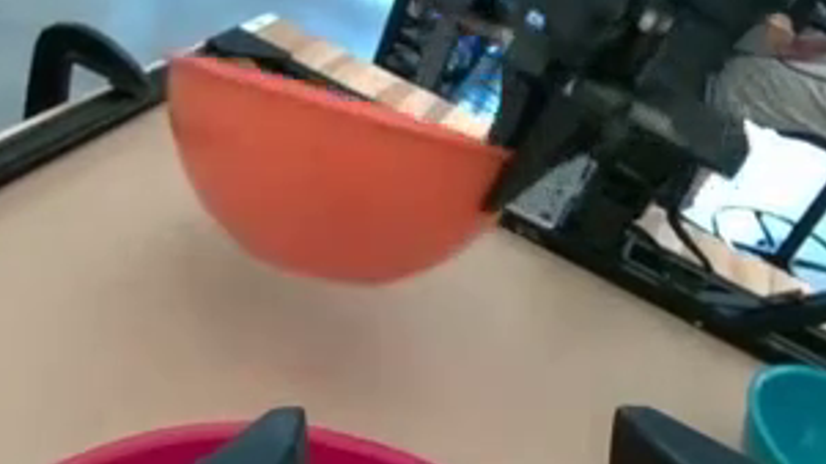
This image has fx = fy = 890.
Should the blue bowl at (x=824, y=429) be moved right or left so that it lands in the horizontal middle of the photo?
Left.
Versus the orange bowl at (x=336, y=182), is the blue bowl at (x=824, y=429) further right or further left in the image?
Right.
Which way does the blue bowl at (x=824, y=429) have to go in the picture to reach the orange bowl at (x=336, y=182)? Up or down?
Up.
